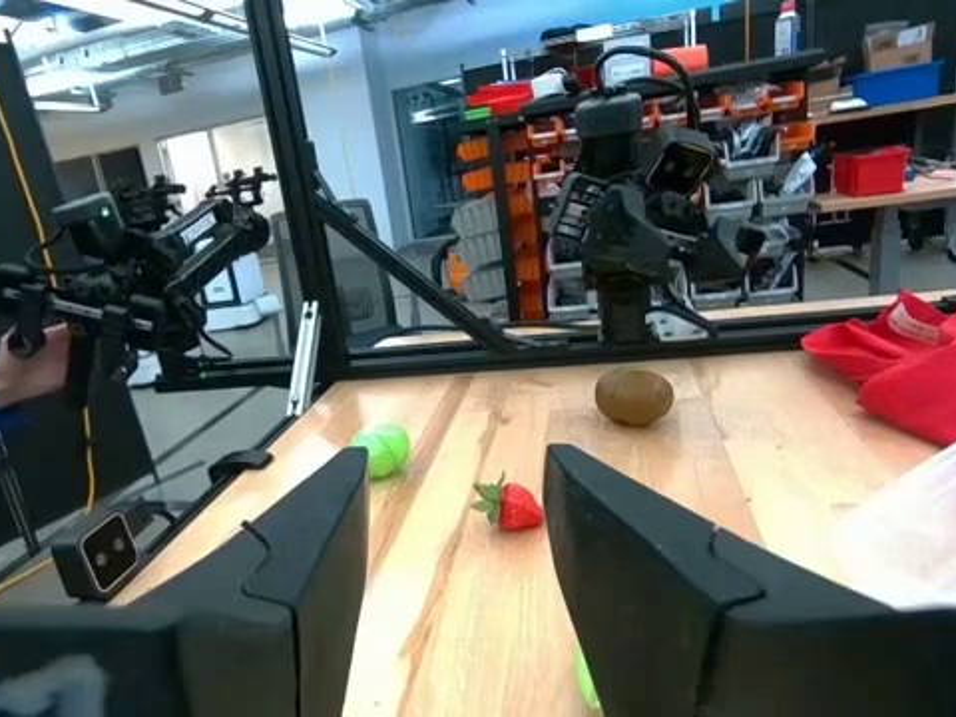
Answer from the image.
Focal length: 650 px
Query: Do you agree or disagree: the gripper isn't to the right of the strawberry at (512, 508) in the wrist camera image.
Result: agree
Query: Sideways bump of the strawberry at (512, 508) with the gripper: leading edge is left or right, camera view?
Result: right
